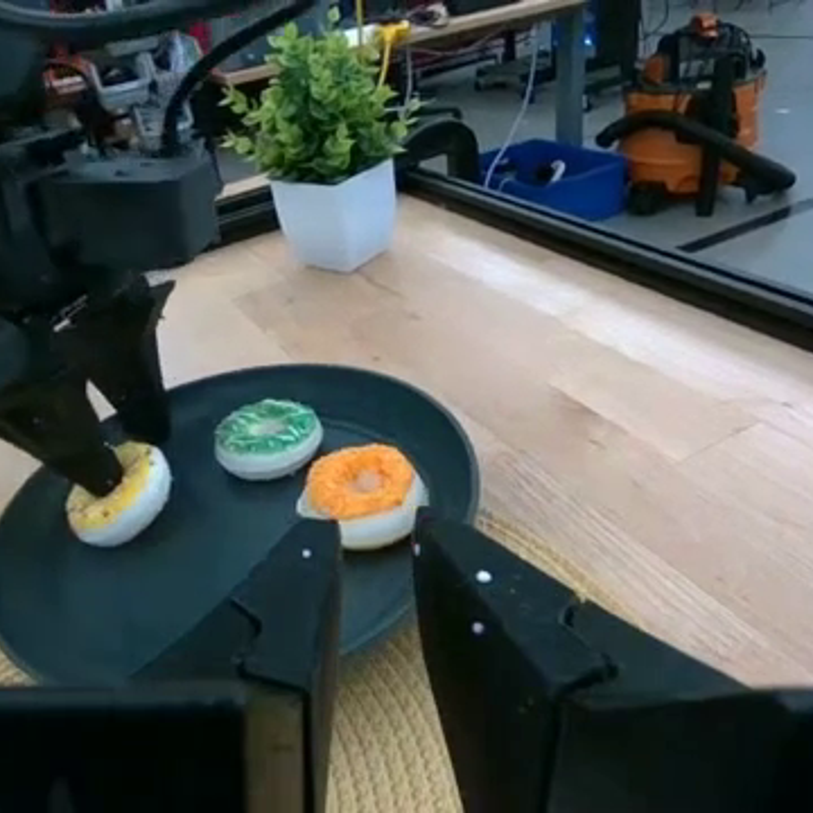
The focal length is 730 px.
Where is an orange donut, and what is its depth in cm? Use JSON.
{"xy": [360, 477], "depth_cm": 28.6}
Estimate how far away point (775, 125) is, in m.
3.164
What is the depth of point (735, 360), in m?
0.359
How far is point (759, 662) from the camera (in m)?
0.221
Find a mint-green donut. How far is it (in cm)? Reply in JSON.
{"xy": [269, 425], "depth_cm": 33.1}
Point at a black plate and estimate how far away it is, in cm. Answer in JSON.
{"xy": [89, 608], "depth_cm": 27.5}
